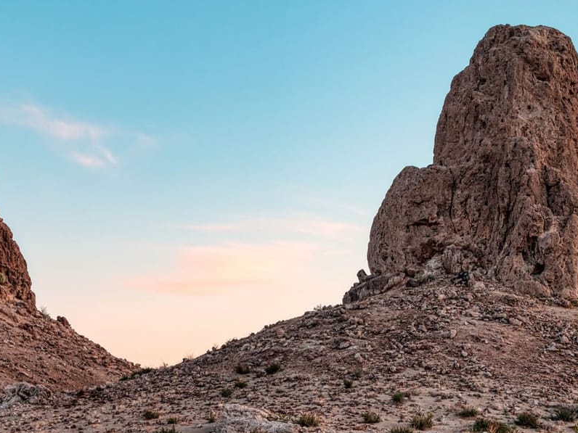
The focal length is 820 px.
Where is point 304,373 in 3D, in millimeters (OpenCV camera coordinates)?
(580, 5951, 30684)

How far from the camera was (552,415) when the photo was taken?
2671 centimetres

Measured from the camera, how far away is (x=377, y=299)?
3682cm

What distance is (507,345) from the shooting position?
3124 cm

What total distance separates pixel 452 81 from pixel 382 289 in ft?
38.5

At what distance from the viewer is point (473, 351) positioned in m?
30.8

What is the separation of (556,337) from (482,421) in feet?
28.5

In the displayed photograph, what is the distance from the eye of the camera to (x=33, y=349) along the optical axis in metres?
43.7

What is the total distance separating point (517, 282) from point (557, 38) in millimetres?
14093

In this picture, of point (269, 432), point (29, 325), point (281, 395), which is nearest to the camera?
point (269, 432)

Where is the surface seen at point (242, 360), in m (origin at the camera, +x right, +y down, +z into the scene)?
(-1.92, 5.90, 33.28)

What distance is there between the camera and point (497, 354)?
101 ft

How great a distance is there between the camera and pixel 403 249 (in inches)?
1524

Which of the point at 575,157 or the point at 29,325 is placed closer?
the point at 575,157

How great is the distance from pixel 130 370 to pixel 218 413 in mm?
26993

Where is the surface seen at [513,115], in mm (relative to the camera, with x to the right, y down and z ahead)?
(10394, -4653, 38414)

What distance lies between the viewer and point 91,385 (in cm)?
4480

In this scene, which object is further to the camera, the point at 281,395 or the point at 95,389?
the point at 95,389

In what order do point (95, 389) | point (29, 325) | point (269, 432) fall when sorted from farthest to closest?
point (29, 325)
point (95, 389)
point (269, 432)

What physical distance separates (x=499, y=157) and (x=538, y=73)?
5.46 metres

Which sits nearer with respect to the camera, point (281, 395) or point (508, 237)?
point (281, 395)

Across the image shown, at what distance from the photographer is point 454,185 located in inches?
1512

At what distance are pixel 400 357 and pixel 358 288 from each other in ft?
28.6
